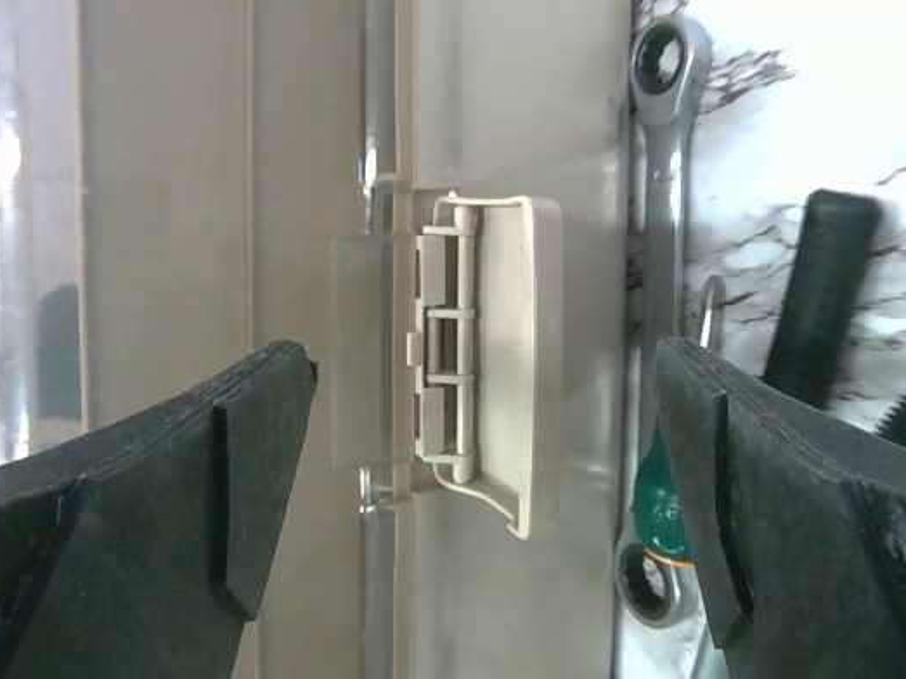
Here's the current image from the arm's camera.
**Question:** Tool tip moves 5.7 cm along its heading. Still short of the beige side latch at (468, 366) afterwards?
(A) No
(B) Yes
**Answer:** A

